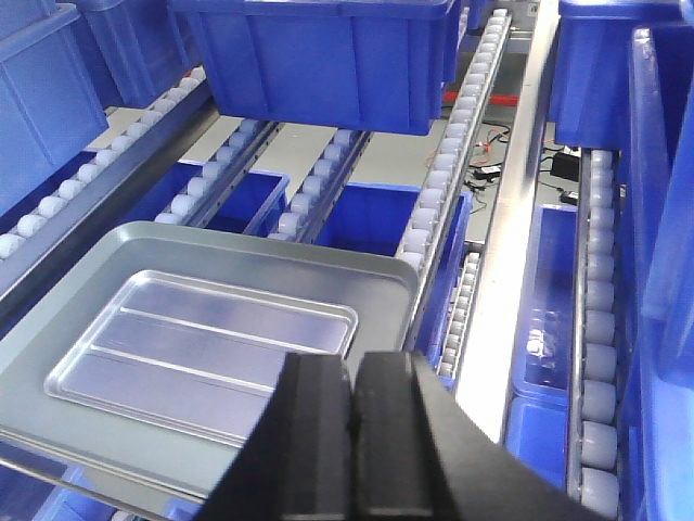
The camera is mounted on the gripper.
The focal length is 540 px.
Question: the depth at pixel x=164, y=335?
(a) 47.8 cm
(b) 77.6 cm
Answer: (a) 47.8 cm

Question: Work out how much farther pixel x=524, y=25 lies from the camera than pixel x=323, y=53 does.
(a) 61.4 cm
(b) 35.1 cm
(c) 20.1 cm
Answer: (b) 35.1 cm

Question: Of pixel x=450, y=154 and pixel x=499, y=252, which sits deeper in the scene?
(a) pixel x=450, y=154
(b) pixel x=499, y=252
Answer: (a) pixel x=450, y=154

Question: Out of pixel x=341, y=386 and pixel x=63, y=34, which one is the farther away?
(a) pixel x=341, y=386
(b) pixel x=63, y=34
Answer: (b) pixel x=63, y=34

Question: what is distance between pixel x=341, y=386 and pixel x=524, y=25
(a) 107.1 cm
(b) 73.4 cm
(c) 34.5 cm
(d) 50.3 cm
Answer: (a) 107.1 cm

